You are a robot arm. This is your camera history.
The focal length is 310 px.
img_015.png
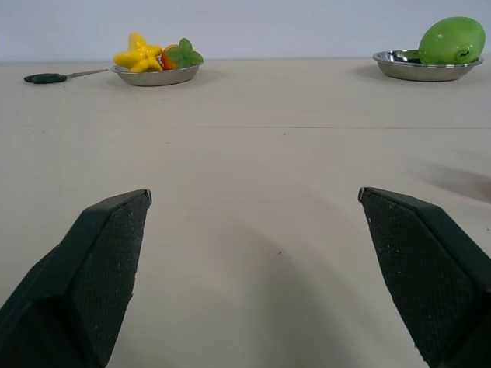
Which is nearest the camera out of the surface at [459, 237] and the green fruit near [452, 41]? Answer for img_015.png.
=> the surface at [459, 237]
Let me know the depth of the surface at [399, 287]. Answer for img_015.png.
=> 3 in
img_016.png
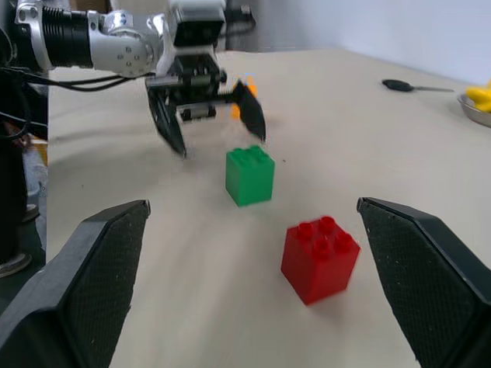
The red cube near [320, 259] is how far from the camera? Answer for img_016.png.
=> 6 in
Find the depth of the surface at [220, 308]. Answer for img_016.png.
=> 7 in
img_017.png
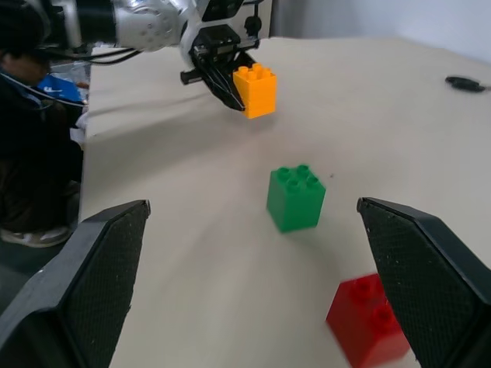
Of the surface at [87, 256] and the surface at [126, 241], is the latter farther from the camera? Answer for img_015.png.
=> yes
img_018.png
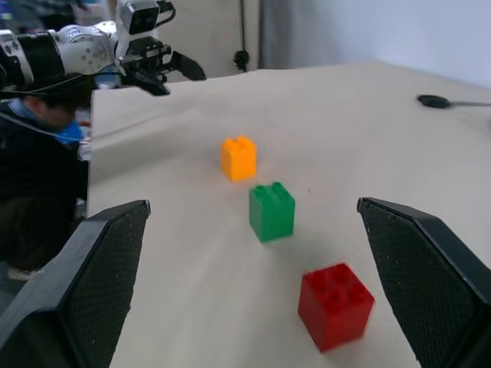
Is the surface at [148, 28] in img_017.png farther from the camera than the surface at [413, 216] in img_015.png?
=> yes
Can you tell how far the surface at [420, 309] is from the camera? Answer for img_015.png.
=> 3 in
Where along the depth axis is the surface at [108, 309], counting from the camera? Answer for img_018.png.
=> 3 in
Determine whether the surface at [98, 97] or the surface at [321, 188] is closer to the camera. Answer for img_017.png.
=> the surface at [321, 188]
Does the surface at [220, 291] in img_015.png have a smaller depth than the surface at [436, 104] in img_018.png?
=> yes
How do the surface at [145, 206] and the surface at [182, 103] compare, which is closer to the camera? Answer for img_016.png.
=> the surface at [145, 206]
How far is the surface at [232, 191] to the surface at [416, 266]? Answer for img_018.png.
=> 11 in
